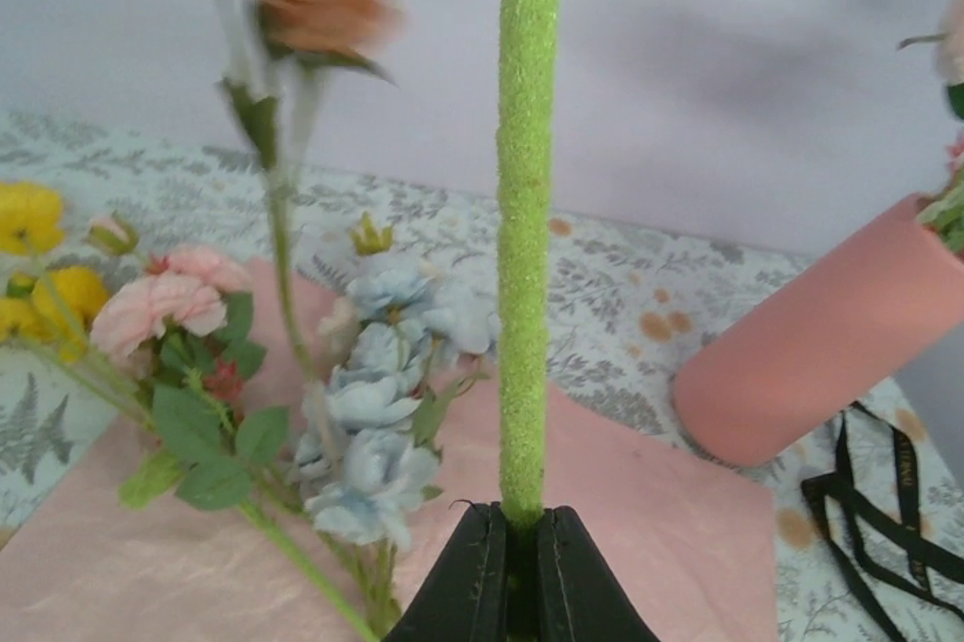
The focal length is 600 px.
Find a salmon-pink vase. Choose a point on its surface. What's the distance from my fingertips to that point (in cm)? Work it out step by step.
Where the fingertips would meet: at (523, 536), depth ≈ 9.5 cm
Salmon-pink vase: at (888, 291), depth ≈ 41.6 cm
Forward = object depth - fingertip depth = 41.6 - 9.5 = 32.1 cm
Right of the fingertips ≈ 26.4 cm
Down from the fingertips ≈ -5.5 cm
Distance = √(forward² + right² + down²) = √(32.1² + 26.4² + (-5.5)²) = 41.9 cm
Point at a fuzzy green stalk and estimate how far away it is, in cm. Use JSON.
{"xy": [524, 77], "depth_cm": 7.5}
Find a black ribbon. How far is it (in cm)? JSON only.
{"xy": [832, 487], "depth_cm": 60.2}
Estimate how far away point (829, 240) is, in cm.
86.4
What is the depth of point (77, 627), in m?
0.32
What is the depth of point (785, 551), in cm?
54.3
